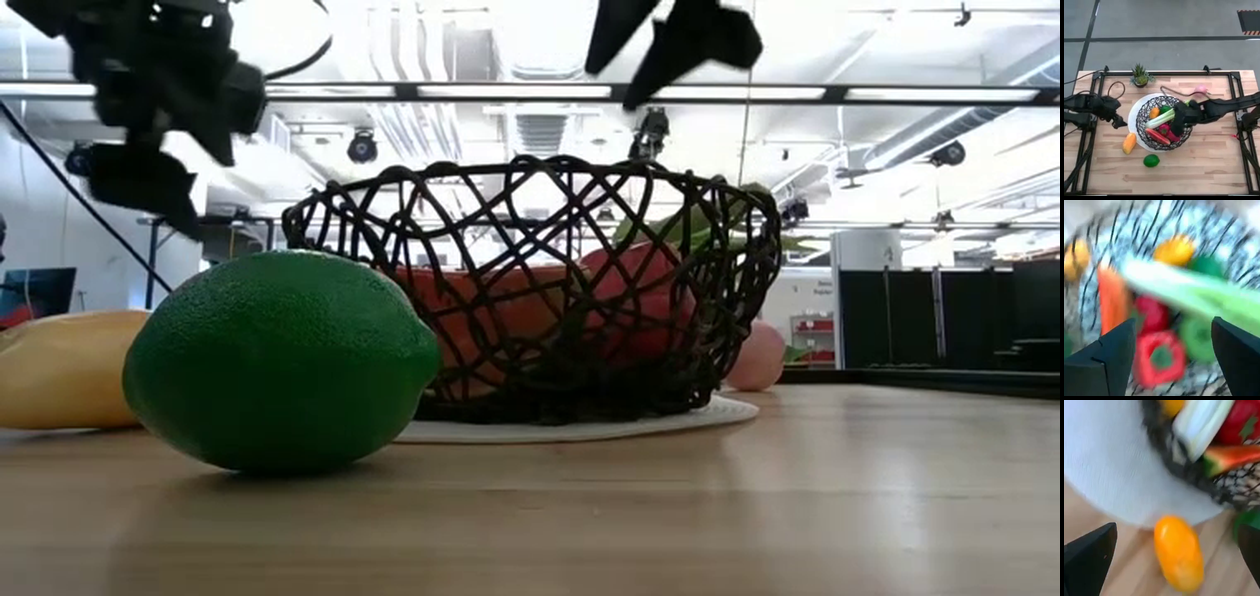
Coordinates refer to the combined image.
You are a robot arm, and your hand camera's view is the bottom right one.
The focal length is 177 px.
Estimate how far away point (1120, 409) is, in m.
0.224
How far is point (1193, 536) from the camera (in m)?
0.219
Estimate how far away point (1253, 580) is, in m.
0.344
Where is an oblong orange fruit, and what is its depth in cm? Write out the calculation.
Location: (1177, 553)
Edges: (1157, 559), (1201, 550)
Span in the image = sqrt((1201 - 1157)^2 + (559 - 550)^2) = 45 px
True span ≈ 5.4 cm
Depth = focal length * true span / span in the image = 177 * 5.4 / 45 = 21.2 cm
